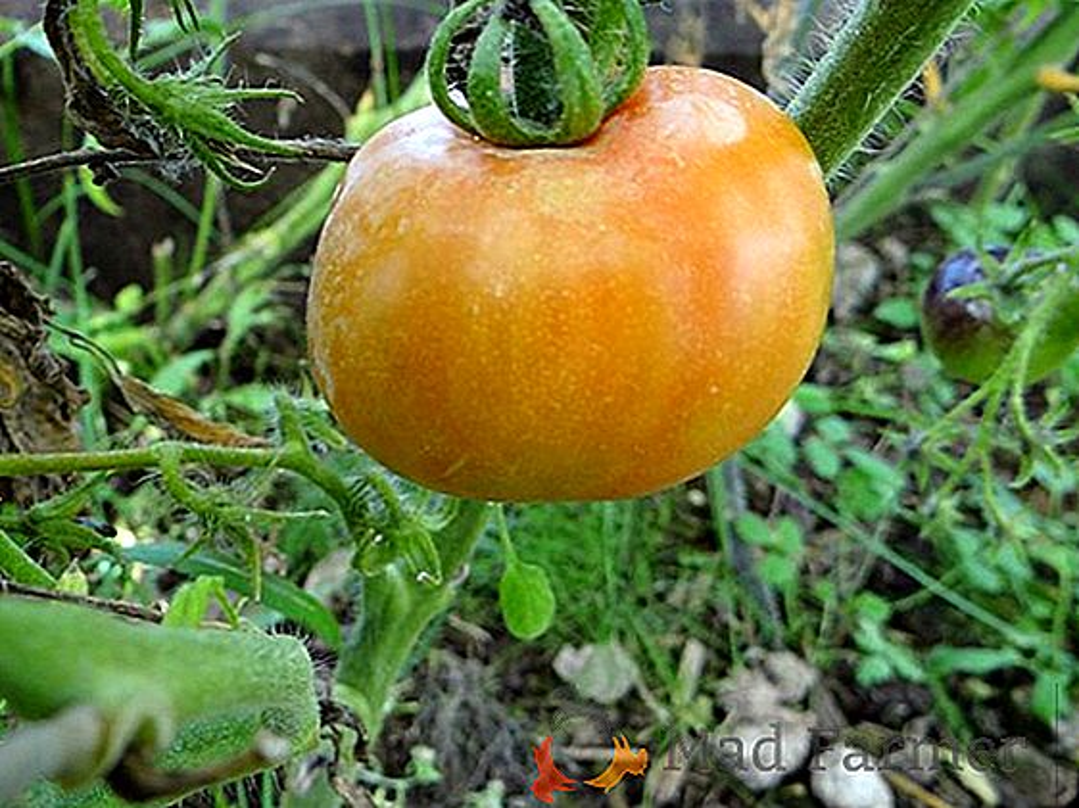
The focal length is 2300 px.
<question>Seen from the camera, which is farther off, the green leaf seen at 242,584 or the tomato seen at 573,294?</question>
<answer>The farther one is the green leaf.</answer>
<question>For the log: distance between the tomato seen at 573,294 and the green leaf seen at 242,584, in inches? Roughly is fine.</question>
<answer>Roughly 5 inches.</answer>
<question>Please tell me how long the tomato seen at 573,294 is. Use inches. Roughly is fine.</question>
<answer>About 3 inches, I think.</answer>
